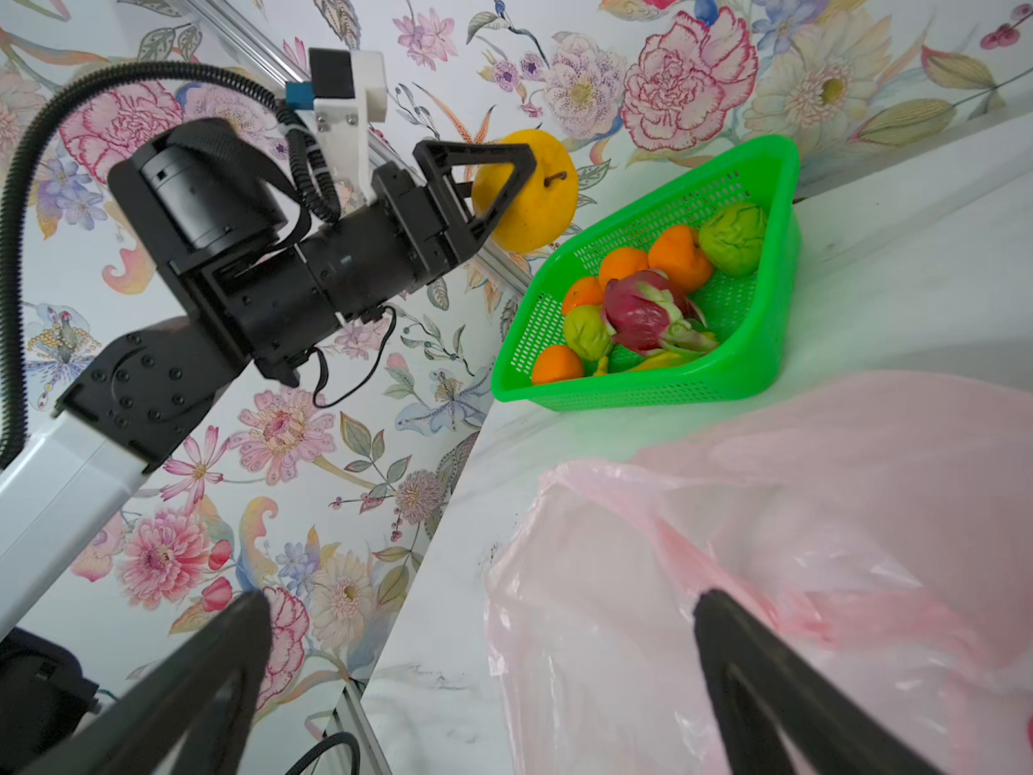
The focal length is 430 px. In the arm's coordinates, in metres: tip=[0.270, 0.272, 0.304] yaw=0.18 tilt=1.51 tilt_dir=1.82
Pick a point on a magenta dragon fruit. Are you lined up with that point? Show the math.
Magenta dragon fruit: pixel (645, 316)
Going straight down, the gripper lands: below the picture
Offset right in the picture ~ 0.039 m
Offset up in the picture ~ 0.360 m
Picture right, in the arm's axes = (cos(yaw), sin(yaw)) = (cos(0.18), sin(0.18)) = (0.984, 0.179)
Picture up, in the arm's axes = (-sin(yaw), cos(yaw)) = (-0.179, 0.984)
Move = offset right * picture right + offset up * picture up = 0.039 * (0.984, 0.179) + 0.360 * (-0.179, 0.984) = (-0.026, 0.361) m
New position = tip + move = (0.270, 0.272) + (-0.026, 0.361) = (0.244, 0.633) m
Length of the move = sqrt((-0.026)**2 + 0.361**2) = 0.362 m
Lined up (within 0.02 m)? 0.362 >= 0.02, so no
